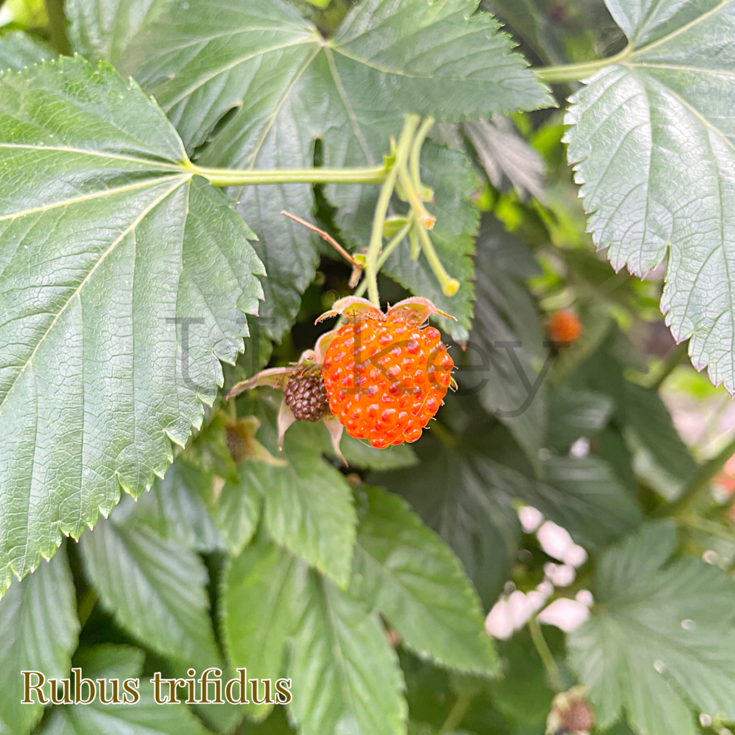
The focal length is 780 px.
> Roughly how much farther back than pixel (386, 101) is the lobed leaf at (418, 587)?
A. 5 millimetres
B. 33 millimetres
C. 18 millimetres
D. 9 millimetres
B
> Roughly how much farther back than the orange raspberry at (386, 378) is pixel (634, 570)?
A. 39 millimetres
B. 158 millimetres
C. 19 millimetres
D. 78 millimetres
D
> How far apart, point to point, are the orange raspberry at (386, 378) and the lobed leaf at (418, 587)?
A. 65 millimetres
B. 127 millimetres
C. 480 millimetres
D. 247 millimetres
A
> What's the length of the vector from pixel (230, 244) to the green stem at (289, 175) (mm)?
13 millimetres.
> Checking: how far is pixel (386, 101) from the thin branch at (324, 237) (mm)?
27 millimetres.
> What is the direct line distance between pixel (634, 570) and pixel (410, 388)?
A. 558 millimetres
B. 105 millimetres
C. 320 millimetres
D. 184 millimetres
B
